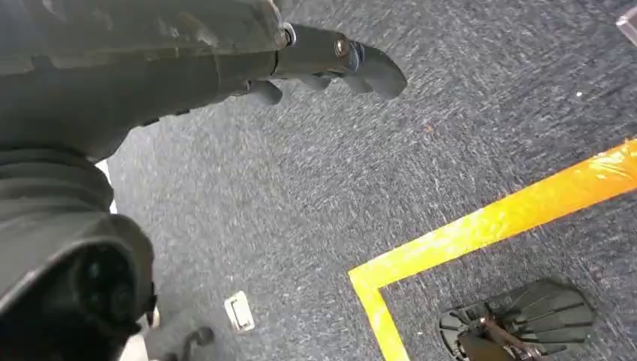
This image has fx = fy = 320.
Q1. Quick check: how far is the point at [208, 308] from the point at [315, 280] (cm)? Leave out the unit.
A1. 56.4

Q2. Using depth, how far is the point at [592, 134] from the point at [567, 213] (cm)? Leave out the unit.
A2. 11.9

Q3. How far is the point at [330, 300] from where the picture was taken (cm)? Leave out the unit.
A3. 79.8

